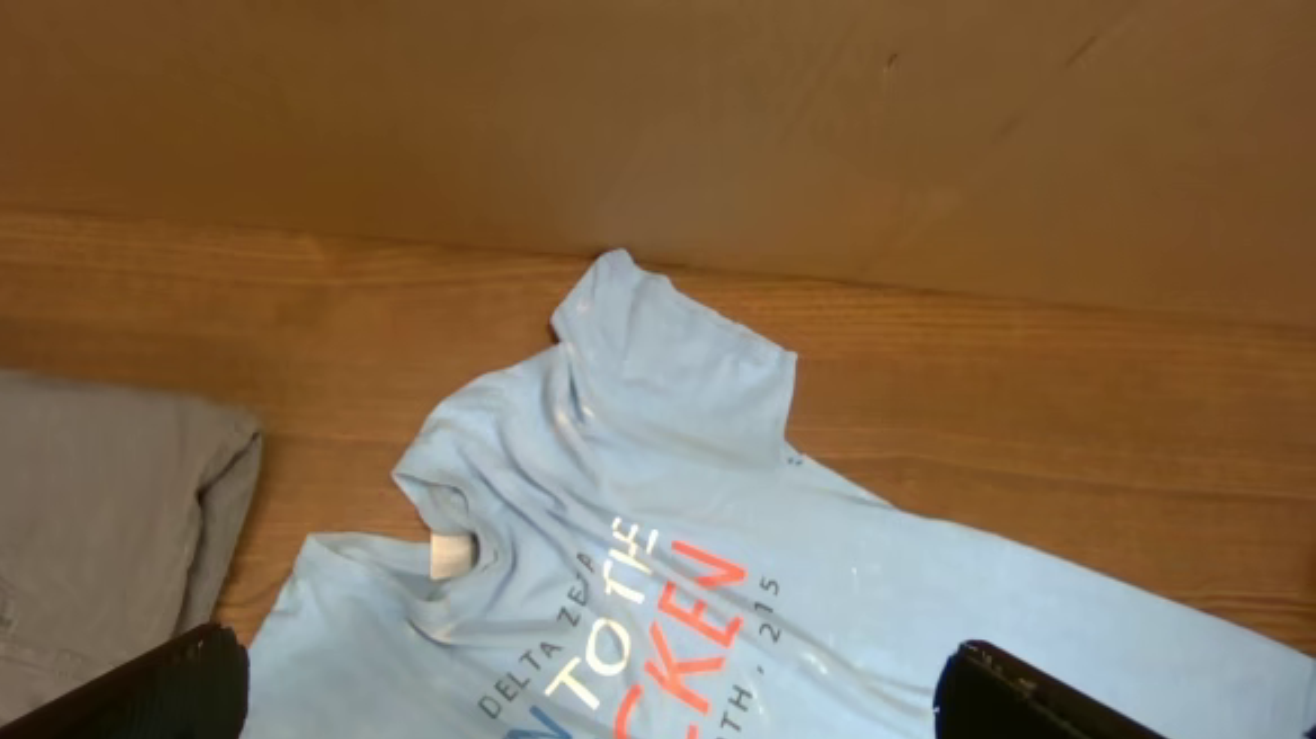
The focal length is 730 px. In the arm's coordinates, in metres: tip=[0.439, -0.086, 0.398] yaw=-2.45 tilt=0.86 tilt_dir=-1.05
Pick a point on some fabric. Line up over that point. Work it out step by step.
Fabric: pixel (61, 487)
Going straight down, the gripper lands at: (473, 696)
Error right in the image ≈ -0.227 m
Error up in the image ≈ 0.099 m
Image right, in the arm's axes = (cos(yaw), sin(yaw)) = (cos(-2.45), sin(-2.45)) = (-0.770, -0.638)
Image up, in the arm's axes = (-sin(yaw), cos(yaw)) = (0.638, -0.770)
Move = error right × image right + error up × image up = -0.227 × (-0.770, -0.638) + 0.099 × (0.638, -0.770) = (0.238, 0.069) m
New position = tip + move = (0.439, -0.086) + (0.238, 0.069) = (0.677, -0.017) m
Distance to move = √(0.238² + 0.069²) = 0.248 m
Lined up already (within 0.02 m)? 0.248 ≥ 0.02, so no
